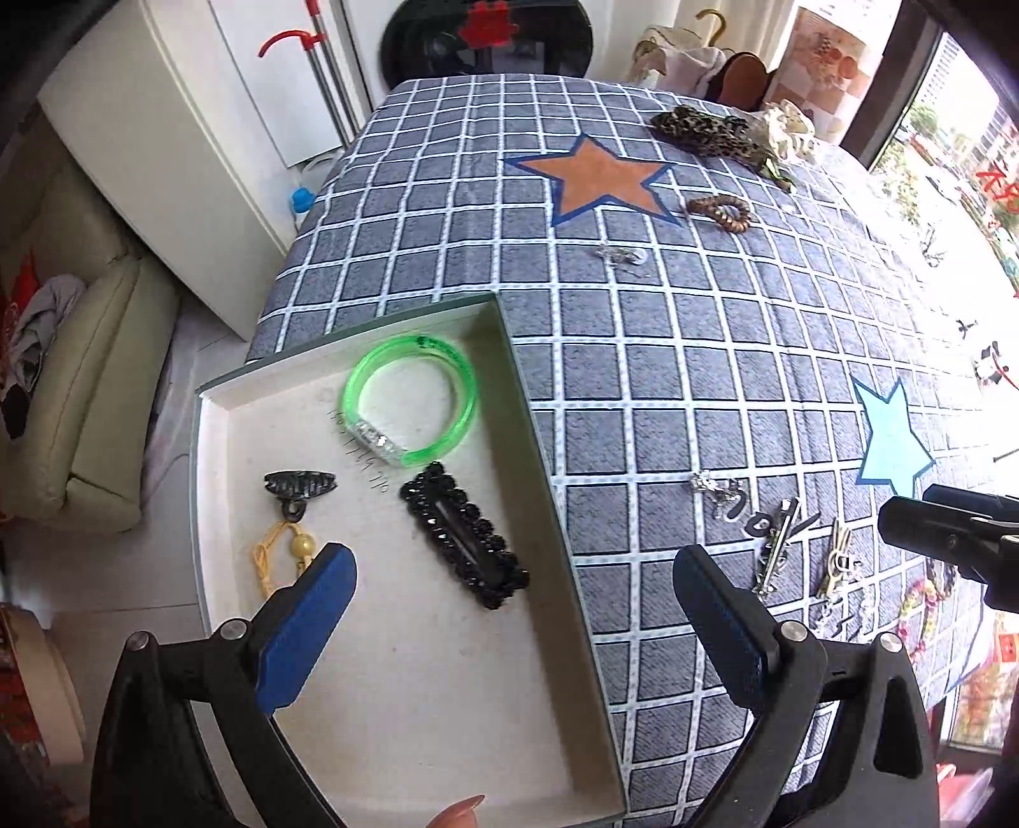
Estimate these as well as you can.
The black beaded hair clip @ 479,556 is approximately 1.2 in in width.
The longest visible dimension of the black beaded hair clip @ 479,556 is 3.2 in.
The straight-line distance between the black beaded hair clip @ 479,556 and the white tray @ 433,700 is 3.5 in.
